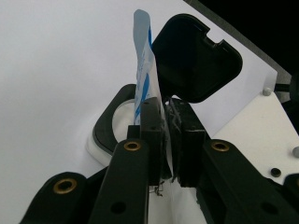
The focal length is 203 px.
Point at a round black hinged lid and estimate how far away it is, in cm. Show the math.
Position in the image: (197, 56)
Edges: (156, 37), (219, 88)
Size in pixels = sqrt((219 - 156)^2 + (88 - 37)^2) = 81 px
Real size ≈ 7.3 cm
Distance from the camera = focal length * real size / size in pixels = 203 * 7.3 / 81 = 18.3 cm
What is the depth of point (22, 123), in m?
0.232
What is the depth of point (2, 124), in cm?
22.4
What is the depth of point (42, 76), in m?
0.259
